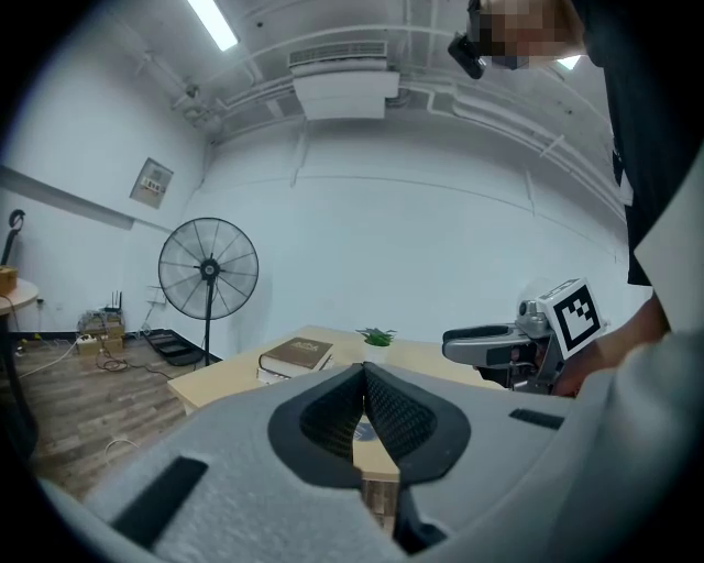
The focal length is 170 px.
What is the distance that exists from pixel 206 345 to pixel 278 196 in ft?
5.027

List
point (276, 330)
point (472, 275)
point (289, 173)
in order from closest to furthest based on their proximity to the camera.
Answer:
point (472, 275) → point (276, 330) → point (289, 173)

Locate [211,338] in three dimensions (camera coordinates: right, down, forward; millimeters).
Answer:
(-1609, 643, 1463)

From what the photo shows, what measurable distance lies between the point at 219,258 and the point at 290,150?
1.459 meters

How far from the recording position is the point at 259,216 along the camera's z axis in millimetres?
1507

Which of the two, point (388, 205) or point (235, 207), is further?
point (235, 207)

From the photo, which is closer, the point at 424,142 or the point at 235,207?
the point at 424,142

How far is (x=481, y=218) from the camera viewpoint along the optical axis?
4.113ft

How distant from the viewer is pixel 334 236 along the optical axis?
1387 mm

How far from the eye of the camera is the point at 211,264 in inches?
39.87

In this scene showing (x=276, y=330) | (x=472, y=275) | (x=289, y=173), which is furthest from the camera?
(x=289, y=173)

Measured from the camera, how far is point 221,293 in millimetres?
1105

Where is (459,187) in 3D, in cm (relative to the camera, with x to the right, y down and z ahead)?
(97.9, -88.5, 130.0)

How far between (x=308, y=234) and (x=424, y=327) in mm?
1253

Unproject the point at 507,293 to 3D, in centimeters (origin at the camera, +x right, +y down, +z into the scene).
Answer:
(135.2, 10.9, 117.3)

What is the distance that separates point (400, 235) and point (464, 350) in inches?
50.11

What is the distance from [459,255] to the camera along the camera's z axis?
4.118 ft

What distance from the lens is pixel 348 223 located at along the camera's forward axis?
138.4 centimetres

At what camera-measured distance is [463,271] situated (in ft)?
4.070

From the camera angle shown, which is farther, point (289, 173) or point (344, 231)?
point (289, 173)

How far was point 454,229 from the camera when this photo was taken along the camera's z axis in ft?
4.188

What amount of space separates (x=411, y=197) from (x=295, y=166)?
124.3 cm

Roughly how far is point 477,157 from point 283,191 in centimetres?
210.7
